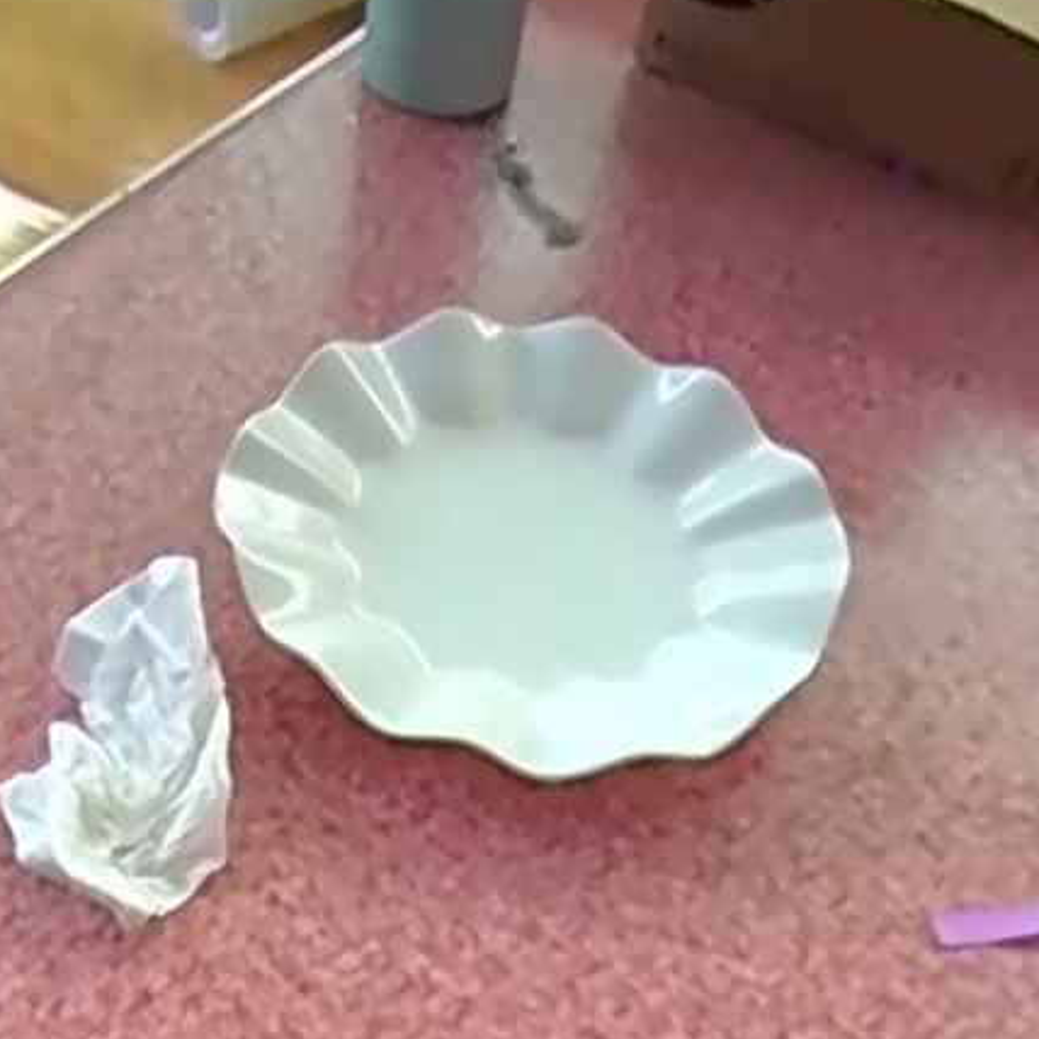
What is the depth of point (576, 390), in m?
0.52
